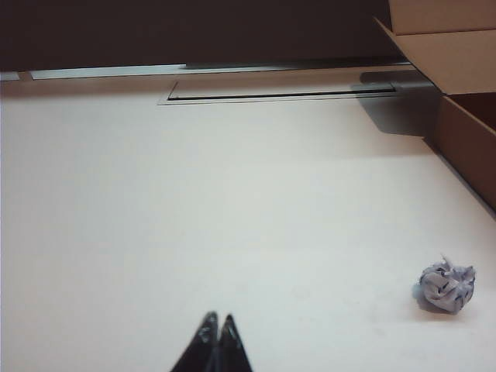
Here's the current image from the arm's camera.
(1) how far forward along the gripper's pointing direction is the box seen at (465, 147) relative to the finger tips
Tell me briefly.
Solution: Still 0.270 meters.
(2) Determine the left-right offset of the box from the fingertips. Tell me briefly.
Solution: For the box: 0.220 meters right.
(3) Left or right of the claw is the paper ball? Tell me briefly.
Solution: For the paper ball, it's right.
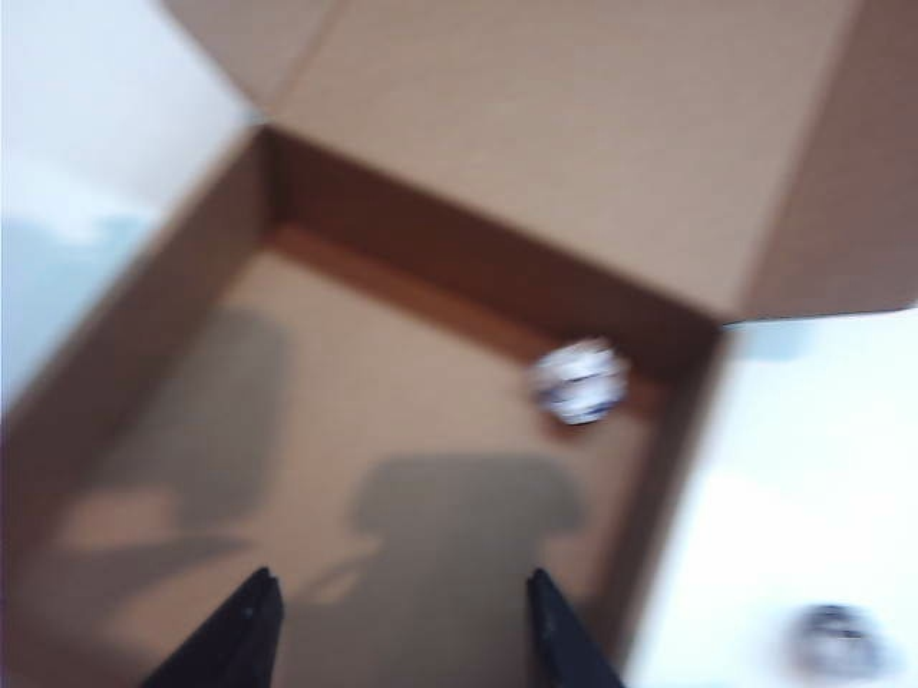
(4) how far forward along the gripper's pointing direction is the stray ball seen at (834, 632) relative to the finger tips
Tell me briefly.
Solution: Still 0.090 meters.
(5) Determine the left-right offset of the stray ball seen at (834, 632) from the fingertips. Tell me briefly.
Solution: For the stray ball seen at (834, 632): 0.142 meters right.
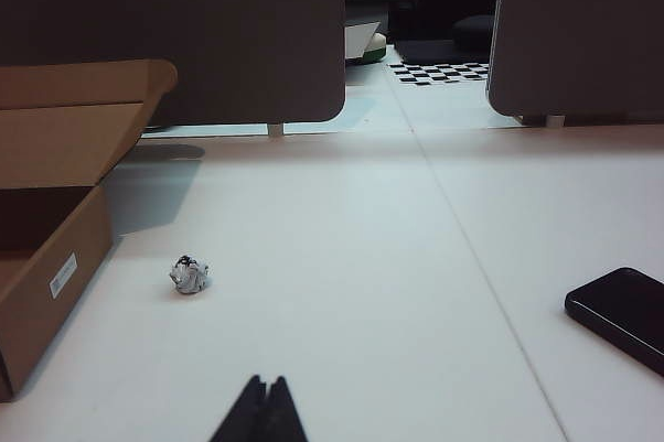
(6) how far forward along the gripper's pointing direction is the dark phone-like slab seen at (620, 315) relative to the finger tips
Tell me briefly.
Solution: Still 0.194 meters.
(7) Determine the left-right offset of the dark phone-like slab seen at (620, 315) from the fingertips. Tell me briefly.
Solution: For the dark phone-like slab seen at (620, 315): 0.210 meters right.
